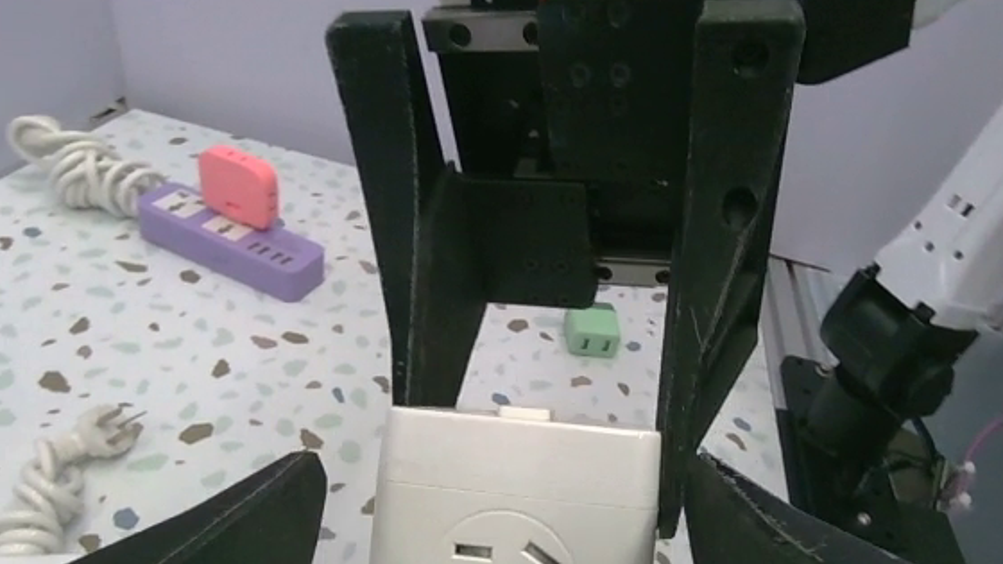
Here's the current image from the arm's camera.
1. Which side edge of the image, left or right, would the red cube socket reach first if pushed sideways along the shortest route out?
left
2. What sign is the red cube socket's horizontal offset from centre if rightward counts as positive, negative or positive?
negative
